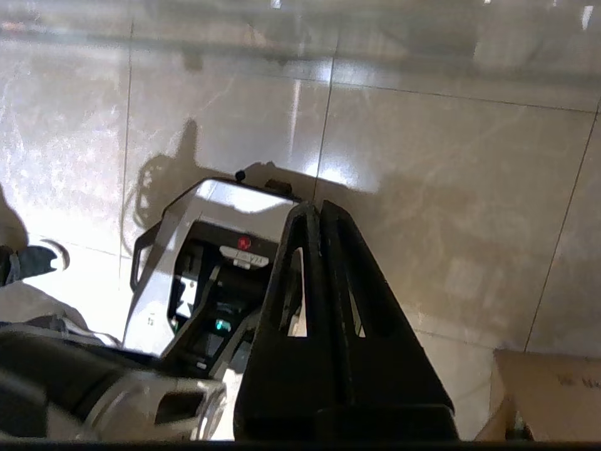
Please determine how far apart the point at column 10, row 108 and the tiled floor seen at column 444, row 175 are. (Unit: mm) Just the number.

1443

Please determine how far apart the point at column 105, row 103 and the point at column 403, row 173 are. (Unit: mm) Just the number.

943

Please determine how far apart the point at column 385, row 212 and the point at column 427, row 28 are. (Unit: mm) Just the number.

450

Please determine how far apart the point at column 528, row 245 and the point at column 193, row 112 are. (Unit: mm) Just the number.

964

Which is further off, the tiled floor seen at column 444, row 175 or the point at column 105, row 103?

point at column 105, row 103

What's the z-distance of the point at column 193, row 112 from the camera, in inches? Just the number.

46.6

